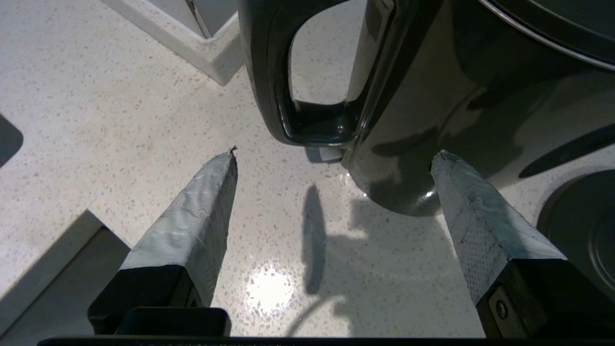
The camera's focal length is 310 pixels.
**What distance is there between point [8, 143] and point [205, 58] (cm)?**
Around 22.6 centimeters

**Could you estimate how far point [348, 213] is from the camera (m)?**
Around 0.287 meters

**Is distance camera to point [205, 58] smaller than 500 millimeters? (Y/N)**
Y

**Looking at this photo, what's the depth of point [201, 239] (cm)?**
Around 8.5 centimeters

